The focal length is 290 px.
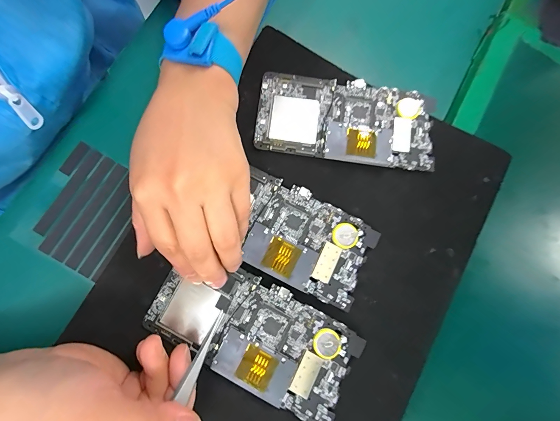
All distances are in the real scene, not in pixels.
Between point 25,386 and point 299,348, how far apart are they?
0.171m

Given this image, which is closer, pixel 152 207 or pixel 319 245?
pixel 152 207

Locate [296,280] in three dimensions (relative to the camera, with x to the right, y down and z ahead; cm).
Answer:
(1.2, 5.4, 23.6)

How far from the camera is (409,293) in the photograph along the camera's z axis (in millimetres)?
258

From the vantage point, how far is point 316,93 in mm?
263

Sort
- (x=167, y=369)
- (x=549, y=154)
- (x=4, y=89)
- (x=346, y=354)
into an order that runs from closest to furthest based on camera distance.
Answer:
1. (x=4, y=89)
2. (x=167, y=369)
3. (x=346, y=354)
4. (x=549, y=154)

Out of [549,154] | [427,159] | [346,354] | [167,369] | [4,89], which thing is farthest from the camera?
[549,154]

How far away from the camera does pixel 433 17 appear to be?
71.2cm

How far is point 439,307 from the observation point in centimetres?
25.2

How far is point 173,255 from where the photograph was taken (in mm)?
194

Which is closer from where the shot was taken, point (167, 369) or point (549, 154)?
point (167, 369)

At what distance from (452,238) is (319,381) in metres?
0.158

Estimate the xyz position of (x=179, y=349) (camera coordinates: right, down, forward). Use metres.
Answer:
(-0.067, 0.091, 0.196)

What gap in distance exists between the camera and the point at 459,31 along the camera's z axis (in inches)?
25.18

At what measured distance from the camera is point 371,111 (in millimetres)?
266

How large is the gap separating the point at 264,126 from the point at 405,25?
0.764 metres

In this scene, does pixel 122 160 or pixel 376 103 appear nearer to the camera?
pixel 122 160

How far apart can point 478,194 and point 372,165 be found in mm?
92

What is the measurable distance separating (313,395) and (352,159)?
0.612 feet

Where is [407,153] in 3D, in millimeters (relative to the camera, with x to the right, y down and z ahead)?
(109, -50, 262)

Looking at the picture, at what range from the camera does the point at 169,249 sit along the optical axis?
0.189 metres

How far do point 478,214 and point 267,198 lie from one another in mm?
177

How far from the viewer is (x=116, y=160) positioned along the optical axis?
240 millimetres
